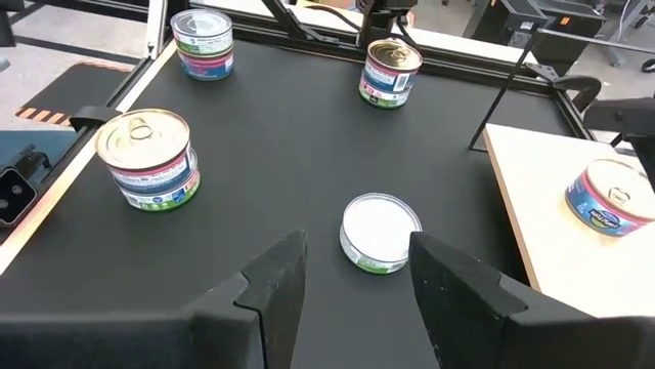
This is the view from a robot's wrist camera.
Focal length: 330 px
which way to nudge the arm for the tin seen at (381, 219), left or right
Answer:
right
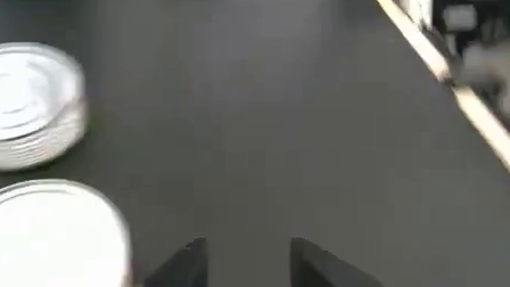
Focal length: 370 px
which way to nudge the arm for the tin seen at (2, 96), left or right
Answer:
left
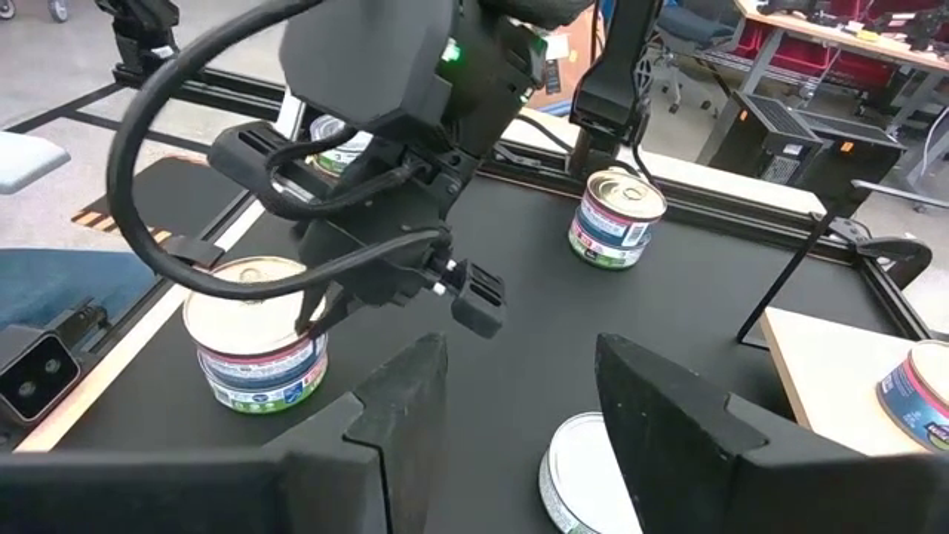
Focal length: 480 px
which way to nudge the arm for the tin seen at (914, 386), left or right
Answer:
right
